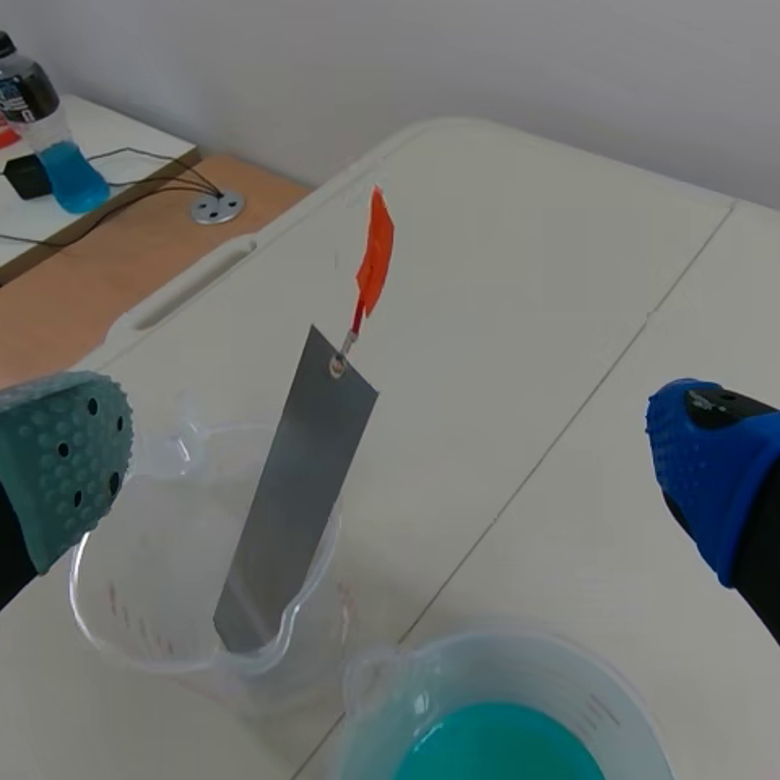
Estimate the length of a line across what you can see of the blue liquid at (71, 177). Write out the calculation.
Actual size ≈ 5.9 cm
Edge pixels: (52, 189), (90, 167)
Size in pixels = √((90 − 52)² + (189 − 167)²) = 44 px
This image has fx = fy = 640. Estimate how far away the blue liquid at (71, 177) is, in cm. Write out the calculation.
Depth = focal length × actual size / size in pixels = 640 × 5.9 / 44 = 85.8 cm
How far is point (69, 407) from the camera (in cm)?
9.2
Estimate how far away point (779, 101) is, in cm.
46.1
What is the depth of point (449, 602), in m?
0.29
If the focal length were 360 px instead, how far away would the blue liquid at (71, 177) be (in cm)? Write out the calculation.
Depth = focal length × actual size / size in pixels = 360 × 5.9 / 44 = 48.3 cm
